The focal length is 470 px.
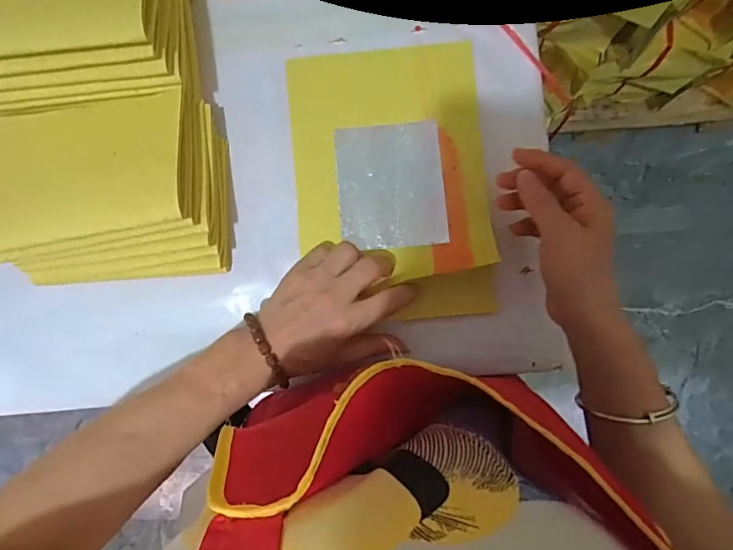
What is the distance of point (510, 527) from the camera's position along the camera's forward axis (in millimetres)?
150

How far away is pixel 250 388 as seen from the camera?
0.333 meters

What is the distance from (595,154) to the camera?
1.301m

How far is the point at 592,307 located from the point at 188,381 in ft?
0.906

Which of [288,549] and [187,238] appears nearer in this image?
[288,549]

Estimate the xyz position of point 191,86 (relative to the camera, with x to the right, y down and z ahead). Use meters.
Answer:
(-0.142, -0.152, 0.378)

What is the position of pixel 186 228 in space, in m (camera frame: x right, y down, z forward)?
(-0.132, -0.034, 0.343)

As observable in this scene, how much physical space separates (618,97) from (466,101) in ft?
3.239

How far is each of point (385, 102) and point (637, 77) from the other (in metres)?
0.828

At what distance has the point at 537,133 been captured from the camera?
41.9 cm

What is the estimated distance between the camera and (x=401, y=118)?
39.9 cm

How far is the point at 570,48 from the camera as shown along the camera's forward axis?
0.854 meters

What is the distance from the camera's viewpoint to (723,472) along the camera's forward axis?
4.111 feet

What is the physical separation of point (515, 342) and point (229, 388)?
0.762 ft

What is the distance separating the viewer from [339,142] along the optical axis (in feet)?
1.302

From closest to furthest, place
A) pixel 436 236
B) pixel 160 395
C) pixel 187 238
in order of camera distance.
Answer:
pixel 160 395, pixel 187 238, pixel 436 236

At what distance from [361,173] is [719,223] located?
1234 mm

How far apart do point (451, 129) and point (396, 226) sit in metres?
0.093

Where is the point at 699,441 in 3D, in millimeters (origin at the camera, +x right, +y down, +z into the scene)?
(903, 451, 1308)

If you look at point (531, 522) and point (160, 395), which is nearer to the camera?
point (531, 522)

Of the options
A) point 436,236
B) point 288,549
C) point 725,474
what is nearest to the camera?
point 288,549

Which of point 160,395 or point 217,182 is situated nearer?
point 160,395

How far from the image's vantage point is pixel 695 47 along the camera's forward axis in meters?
0.888
